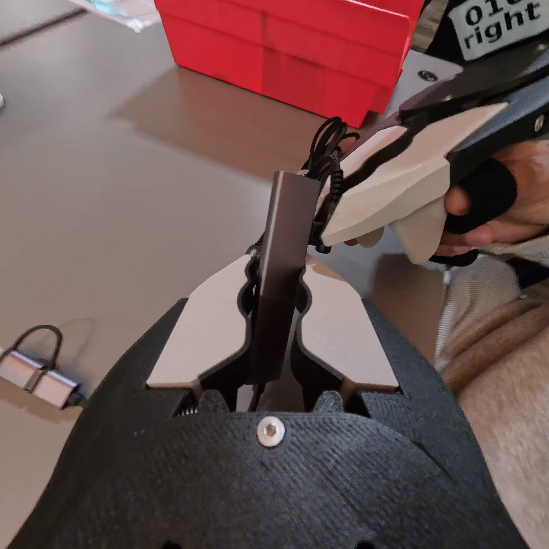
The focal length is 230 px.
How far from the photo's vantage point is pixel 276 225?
105mm

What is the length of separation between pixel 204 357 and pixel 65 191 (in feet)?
0.790

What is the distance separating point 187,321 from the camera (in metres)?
0.083

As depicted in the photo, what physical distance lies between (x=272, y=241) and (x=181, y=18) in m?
0.334

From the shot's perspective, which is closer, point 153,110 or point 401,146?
point 401,146

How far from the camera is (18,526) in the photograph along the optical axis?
118mm

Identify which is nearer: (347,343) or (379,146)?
(347,343)

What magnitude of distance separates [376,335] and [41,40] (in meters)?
0.534

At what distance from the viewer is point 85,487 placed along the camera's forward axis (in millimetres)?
45

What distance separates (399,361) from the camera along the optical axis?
0.068 meters

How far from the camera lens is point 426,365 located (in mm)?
68

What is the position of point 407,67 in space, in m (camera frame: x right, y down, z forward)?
(0.219, -0.340, 0.380)

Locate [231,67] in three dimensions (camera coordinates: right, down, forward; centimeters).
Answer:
(-5.4, -25.7, 28.6)

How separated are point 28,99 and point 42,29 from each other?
0.165 meters

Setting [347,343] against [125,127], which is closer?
[347,343]

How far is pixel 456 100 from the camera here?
0.119 metres

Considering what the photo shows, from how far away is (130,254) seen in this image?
0.190 meters

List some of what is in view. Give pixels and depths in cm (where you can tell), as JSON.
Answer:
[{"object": "red bin", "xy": [282, 44], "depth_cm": 24.6}, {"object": "black braided cable", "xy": [326, 154]}, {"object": "slim dark grey hub", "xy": [288, 214], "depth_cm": 10.5}, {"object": "grey table", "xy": [119, 193], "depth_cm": 21.4}, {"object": "angled plug", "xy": [318, 233], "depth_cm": 11.6}]
